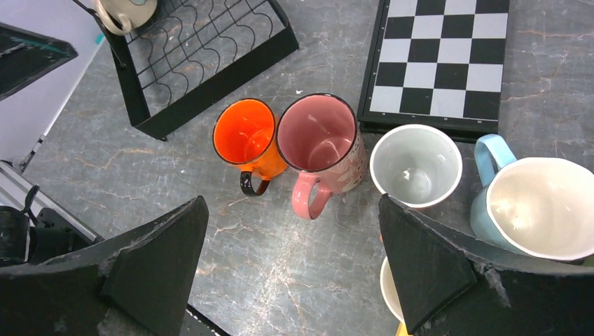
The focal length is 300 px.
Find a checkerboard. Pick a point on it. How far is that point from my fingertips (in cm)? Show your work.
Where the fingertips would meet: at (292, 203), depth: about 15.0 cm
Checkerboard: at (440, 56), depth: about 37.4 cm
Ahead = object depth - fingertip depth = 37.4 - 15.0 = 22.4 cm
Right of the fingertips: about 18.2 cm
Down from the fingertips: about -15.7 cm
Distance = sqrt(ahead^2 + right^2 + down^2) = sqrt(22.4^2 + 18.2^2 + (-15.7)^2) = 32.9 cm
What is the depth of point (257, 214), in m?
0.43
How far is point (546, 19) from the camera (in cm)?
38.4
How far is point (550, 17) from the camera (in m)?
0.38
